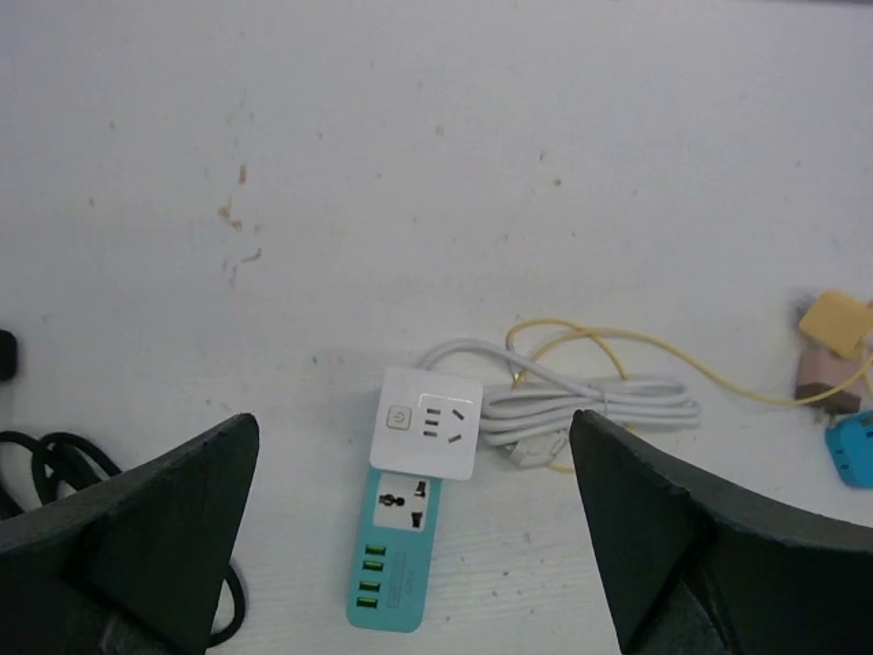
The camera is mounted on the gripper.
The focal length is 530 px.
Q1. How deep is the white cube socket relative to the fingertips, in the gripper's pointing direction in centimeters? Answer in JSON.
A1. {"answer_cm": 7.4}

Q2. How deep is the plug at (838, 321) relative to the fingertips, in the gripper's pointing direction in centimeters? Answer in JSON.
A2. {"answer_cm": 20.9}

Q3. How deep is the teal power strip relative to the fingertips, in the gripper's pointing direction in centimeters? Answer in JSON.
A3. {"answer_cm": 6.1}

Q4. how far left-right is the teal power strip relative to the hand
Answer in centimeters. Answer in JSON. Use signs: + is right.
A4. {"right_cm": -2.1}

